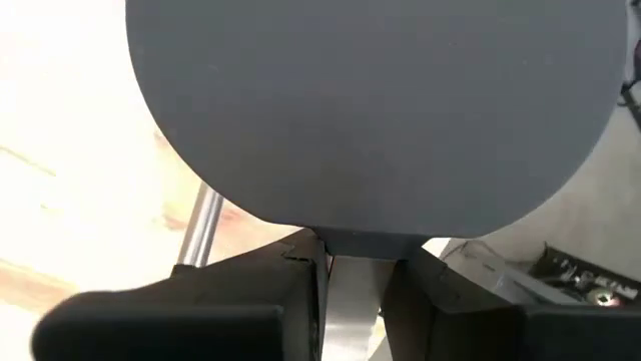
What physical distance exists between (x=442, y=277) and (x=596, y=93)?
0.149 ft

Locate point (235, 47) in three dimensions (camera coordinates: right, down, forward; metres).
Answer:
(-0.016, -0.025, 0.060)

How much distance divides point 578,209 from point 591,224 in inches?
7.56

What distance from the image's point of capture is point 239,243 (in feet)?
1.091

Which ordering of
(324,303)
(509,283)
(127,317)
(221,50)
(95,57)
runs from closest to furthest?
(127,317) < (221,50) < (324,303) < (95,57) < (509,283)

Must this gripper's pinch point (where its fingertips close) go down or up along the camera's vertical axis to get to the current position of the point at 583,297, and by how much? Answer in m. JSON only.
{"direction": "down", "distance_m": 0.556}

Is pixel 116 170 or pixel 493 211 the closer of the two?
pixel 493 211

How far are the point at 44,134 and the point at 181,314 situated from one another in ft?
0.982

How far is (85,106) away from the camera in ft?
0.847

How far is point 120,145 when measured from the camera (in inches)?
10.76

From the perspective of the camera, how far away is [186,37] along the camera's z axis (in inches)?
2.37

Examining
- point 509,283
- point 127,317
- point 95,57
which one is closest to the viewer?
point 127,317

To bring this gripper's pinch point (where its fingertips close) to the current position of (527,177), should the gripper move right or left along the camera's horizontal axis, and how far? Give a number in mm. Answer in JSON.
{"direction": "right", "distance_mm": 32}

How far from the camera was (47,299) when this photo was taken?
10.90 inches

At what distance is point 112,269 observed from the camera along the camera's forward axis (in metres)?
0.291

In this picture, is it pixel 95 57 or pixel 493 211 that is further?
pixel 95 57

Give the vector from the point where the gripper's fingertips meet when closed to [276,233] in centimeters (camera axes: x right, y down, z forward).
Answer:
(-5.7, 3.6, 23.7)

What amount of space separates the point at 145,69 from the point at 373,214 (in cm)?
5.4

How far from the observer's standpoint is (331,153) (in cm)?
6.6

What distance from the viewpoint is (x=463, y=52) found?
5.9 cm

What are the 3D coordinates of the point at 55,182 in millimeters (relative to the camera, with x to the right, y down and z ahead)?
(-214, 0, 261)

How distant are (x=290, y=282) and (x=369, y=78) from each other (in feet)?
0.128

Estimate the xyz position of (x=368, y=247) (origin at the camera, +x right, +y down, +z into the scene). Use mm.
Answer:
(12, 16, 82)

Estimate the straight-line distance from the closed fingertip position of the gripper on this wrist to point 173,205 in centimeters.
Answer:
24.0

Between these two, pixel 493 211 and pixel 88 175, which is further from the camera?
pixel 88 175

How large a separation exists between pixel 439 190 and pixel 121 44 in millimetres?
287

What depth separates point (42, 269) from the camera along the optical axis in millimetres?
271
